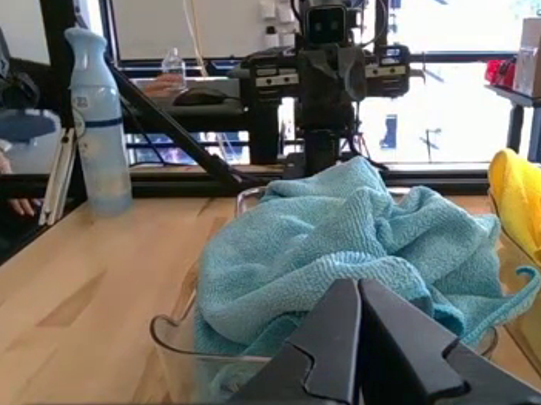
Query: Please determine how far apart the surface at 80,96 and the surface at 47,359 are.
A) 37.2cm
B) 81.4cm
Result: A
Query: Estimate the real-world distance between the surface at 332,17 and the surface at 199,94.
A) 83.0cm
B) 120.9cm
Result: A
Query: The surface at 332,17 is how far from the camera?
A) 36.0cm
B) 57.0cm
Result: B
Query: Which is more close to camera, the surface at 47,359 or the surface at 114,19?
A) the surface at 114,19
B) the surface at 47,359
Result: B
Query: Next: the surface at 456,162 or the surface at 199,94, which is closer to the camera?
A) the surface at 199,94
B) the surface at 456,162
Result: B
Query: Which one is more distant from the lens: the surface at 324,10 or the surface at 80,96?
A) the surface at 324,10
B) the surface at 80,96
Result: B
